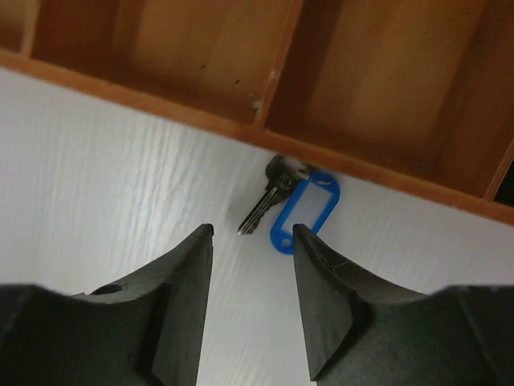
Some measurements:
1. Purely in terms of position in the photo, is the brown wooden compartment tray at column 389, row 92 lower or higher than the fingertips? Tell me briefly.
The brown wooden compartment tray at column 389, row 92 is higher in the photo.
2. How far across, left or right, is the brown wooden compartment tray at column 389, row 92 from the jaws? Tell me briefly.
0.064 meters to the right or so.
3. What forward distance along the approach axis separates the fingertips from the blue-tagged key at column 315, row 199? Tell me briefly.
Still 0.018 meters.
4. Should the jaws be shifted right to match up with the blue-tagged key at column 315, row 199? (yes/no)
yes
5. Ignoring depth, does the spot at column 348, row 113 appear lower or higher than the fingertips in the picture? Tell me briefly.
The spot at column 348, row 113 is higher in the picture.
